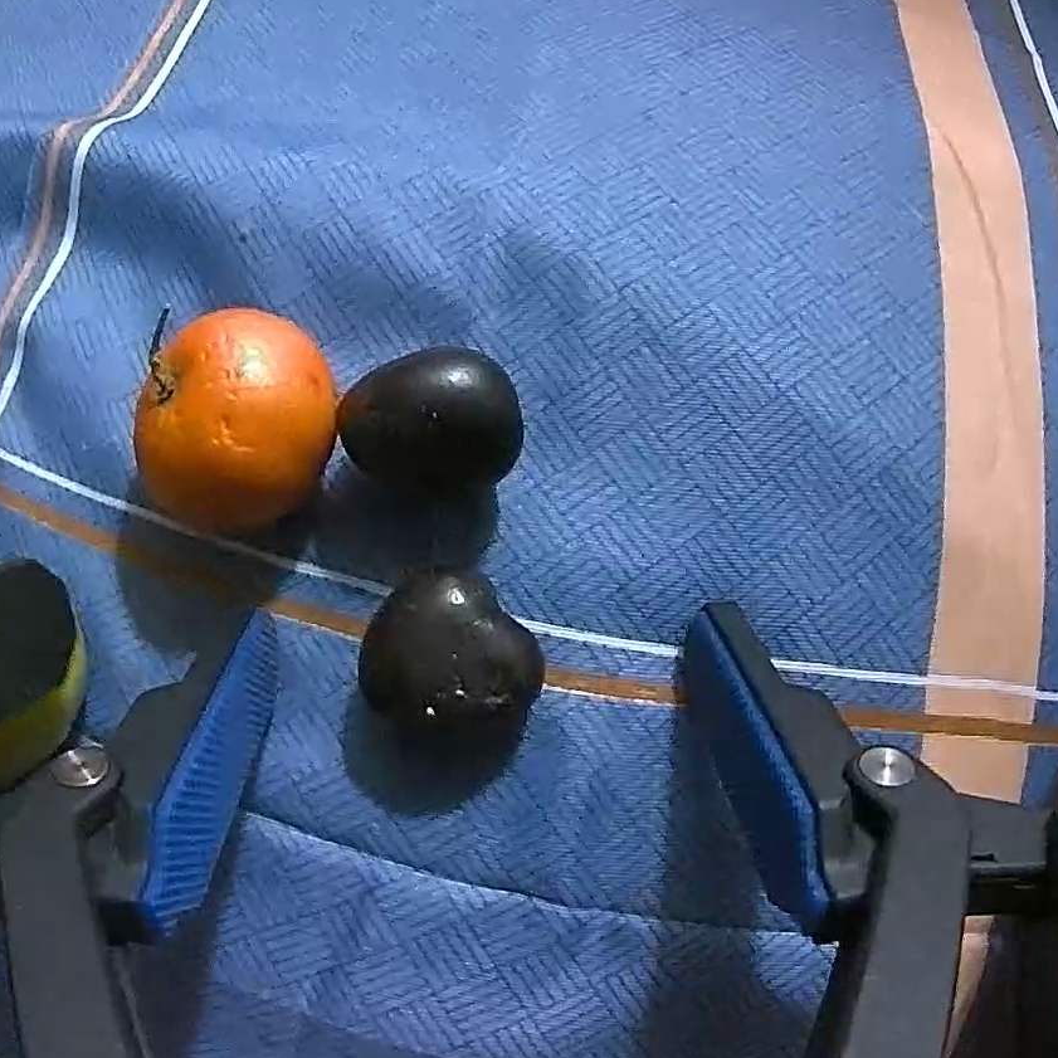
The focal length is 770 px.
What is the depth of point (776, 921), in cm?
10.2
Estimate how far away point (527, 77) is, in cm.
16.5
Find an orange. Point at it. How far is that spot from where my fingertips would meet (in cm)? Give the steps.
Where the fingertips would meet: pixel (481, 629), depth: about 12.9 cm
Orange: pixel (237, 406), depth: about 11.3 cm
Ahead = object depth - fingertip depth = 11.3 - 12.9 = -1.6 cm
Right of the fingertips: about -3.7 cm
Down from the fingertips: about -3.8 cm
Straight-line distance = sqrt(ahead^2 + right^2 + down^2) = sqrt((-1.6)^2 + (-3.7)^2 + (-3.8)^2) = 5.5 cm
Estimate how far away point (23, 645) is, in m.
0.091
